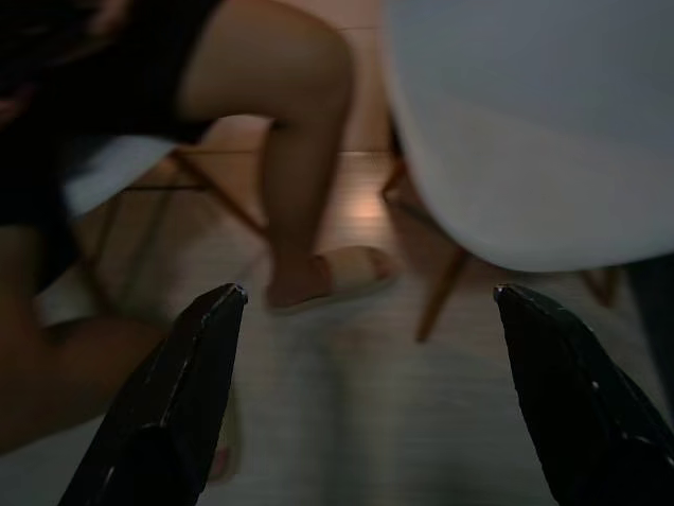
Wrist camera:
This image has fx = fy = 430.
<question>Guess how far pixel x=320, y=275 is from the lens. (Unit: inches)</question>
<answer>32.1 inches</answer>
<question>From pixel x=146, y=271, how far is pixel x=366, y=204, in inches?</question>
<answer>19.8 inches</answer>
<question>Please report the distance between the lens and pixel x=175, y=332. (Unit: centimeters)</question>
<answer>8.4 centimeters</answer>
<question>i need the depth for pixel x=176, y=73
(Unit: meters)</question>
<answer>0.482 meters</answer>
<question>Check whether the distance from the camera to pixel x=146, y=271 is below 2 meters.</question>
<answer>Yes</answer>
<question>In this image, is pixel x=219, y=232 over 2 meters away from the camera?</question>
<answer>No</answer>
